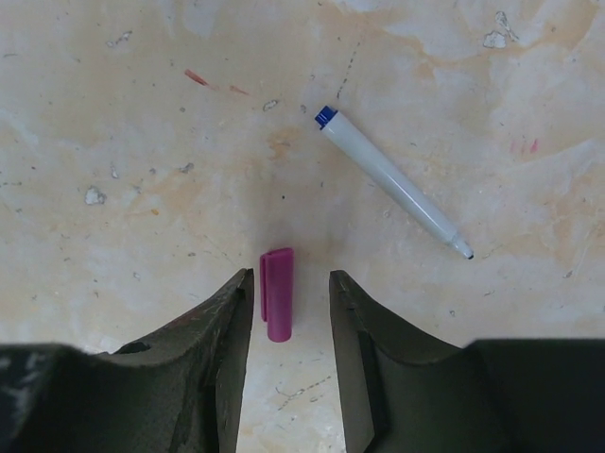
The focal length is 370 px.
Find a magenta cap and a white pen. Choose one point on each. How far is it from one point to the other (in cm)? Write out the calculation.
Magenta cap: at (276, 261), depth ≈ 15.3 cm
White pen: at (345, 136), depth ≈ 13.8 cm
Difference in the image plane ≈ 5.5 cm
Depth difference = 15.3 − 13.8 = 1.5 cm
Distance = √(difference in the image plane² + depth difference²) = √(5.5² + 1.5²) = 5.7 cm
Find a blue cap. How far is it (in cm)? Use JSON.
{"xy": [322, 118], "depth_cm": 13.6}
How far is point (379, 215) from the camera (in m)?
0.153
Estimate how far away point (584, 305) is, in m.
0.159
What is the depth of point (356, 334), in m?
0.087
